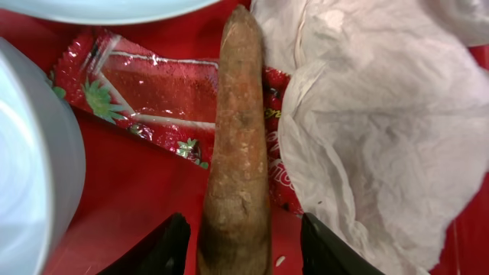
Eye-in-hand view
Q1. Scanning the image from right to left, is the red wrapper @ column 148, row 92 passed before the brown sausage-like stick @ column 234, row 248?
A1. no

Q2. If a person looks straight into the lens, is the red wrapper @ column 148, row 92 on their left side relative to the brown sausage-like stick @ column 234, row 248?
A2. no

